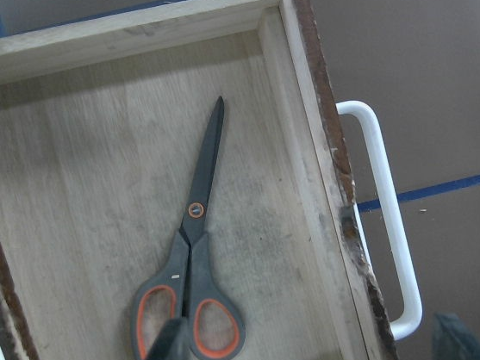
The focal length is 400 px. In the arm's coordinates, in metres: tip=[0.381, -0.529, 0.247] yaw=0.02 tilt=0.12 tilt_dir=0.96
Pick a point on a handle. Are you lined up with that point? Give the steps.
Handle: at (405, 325)
Where the gripper would land: (282, 259)
Offset right in the image ~ 0.080 m
Offset up in the image ~ -0.043 m
Image right, in the arm's axes = (cos(yaw), sin(yaw)) = (cos(0.02), sin(0.02)) = (1.000, 0.020)
Image up, in the arm's axes = (-sin(yaw), cos(yaw)) = (-0.020, 1.000)
Move = offset right * image right + offset up * image up = 0.080 * (1.000, 0.020) + (-0.043) * (-0.020, 1.000) = (0.081, -0.041) m
Target = tip + move = (0.381, -0.529) + (0.081, -0.041) = (0.462, -0.570) m
Distance to move = sqrt(0.081**2 + (-0.041)**2) = 0.091 m
Lined up (within 0.02 m)? 0.091 >= 0.02, so no
